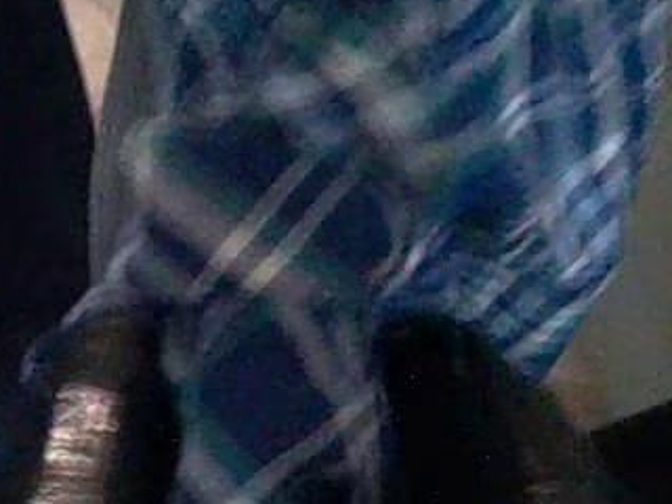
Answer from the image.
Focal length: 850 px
[request] From the camera, how far is the surface at <477, 267>? [inches]
[reply] About 3.7 in
[request] Estimate depth: the surface at <202, 169>. [inches]
[reply] About 2.8 in
[request] What depth does the camera see the surface at <559, 326> at? [inches]
[reply] About 4.5 in
[request] camera to the surface at <297, 229> distance pls
[inches]
[reply] About 2.7 in
[request] depth from camera for the surface at <261, 122>
[inches]
[reply] About 2.8 in
